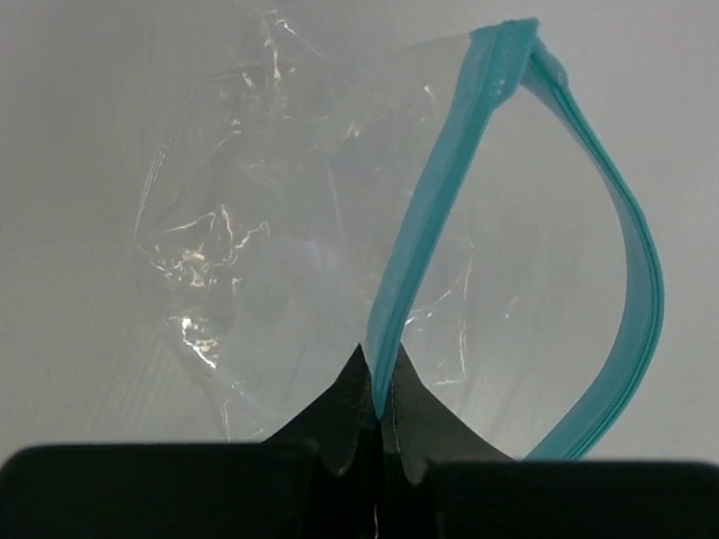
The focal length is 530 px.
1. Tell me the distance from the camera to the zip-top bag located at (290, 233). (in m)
0.281 metres
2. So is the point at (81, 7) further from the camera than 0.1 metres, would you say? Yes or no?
yes
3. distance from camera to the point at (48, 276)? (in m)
0.272 metres
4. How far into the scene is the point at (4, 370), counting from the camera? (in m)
0.269 metres
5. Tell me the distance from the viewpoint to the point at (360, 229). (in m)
0.286 metres
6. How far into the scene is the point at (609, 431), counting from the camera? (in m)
0.300 metres
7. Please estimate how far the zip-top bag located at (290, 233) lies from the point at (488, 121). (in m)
0.130 metres
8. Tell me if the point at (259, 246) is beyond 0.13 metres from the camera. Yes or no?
yes
